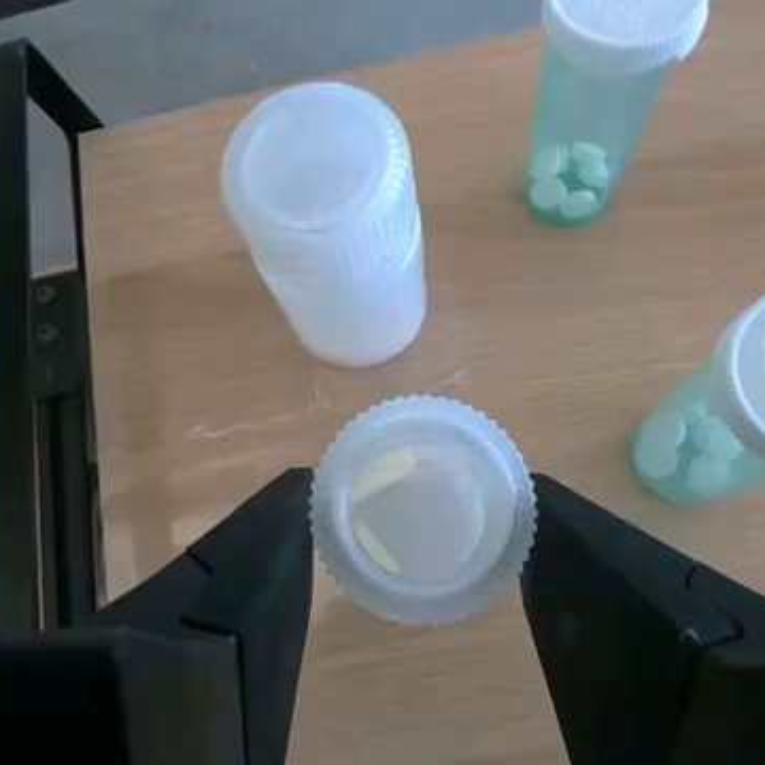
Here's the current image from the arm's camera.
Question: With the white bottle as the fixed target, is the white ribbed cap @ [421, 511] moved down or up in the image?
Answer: up

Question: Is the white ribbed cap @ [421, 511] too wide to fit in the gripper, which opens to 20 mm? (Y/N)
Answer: Y

